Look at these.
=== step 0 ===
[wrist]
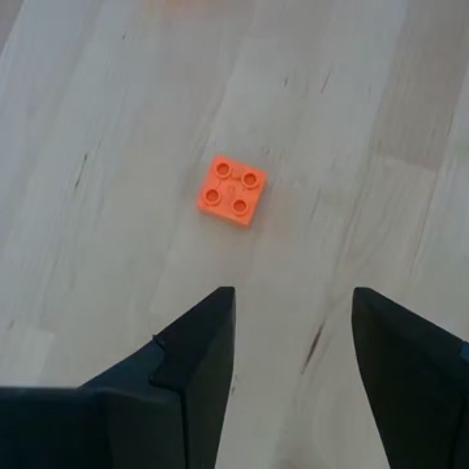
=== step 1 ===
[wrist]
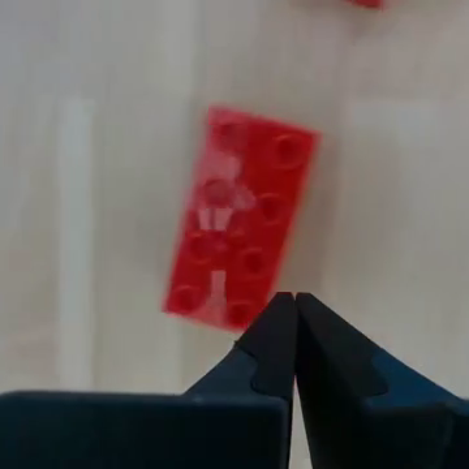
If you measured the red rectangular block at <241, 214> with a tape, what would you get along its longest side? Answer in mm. 60mm
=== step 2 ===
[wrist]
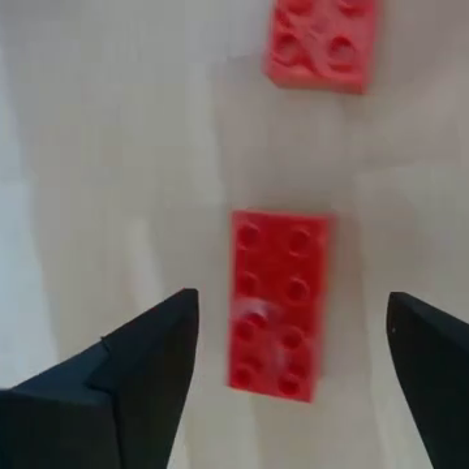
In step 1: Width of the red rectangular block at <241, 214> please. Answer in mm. 29mm
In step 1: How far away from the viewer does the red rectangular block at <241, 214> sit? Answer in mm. 116mm
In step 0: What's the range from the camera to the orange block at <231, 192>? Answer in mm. 234mm
